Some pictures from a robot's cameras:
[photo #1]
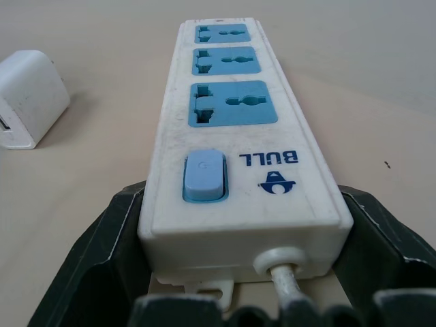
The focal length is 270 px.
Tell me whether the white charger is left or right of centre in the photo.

Left.

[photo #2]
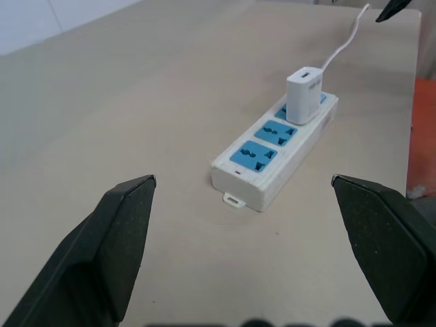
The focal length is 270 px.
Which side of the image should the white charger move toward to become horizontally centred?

Left.

